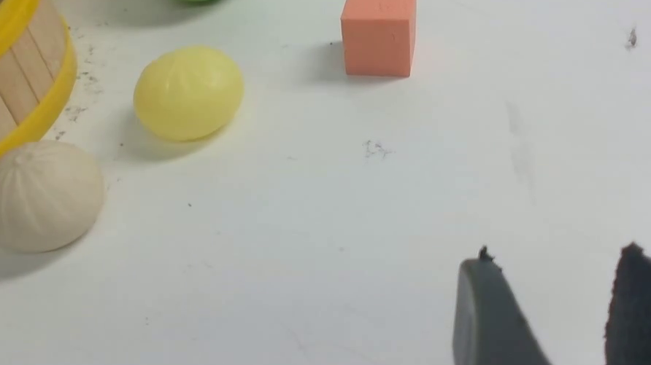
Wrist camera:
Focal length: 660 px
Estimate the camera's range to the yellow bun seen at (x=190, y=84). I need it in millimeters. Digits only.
305
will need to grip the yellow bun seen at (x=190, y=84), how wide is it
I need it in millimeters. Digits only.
53
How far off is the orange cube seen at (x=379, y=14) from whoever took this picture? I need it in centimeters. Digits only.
31.7
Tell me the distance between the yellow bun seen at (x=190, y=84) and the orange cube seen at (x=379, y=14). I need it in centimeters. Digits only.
9.6
